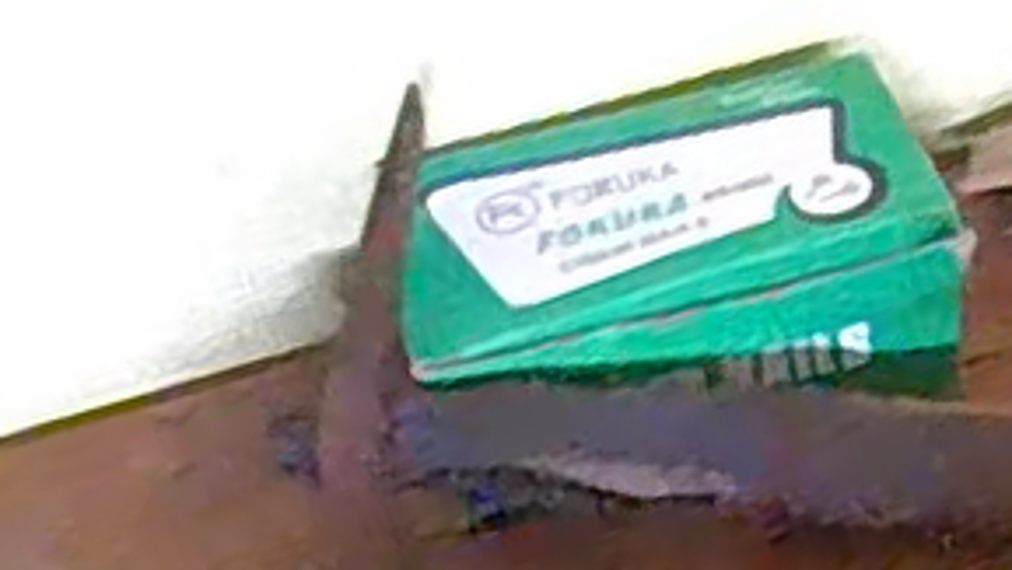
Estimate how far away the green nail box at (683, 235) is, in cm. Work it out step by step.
Edge pixels: (409, 228), (965, 231)
Real span: about 12.5 cm
Span in the image = sqrt((965 - 409)^2 + (231 - 228)^2) = 556 px
Focal length: about 1950 px
Depth = focal length * real span / span in the image = 1950 * 12.5 / 556 = 43.8 cm
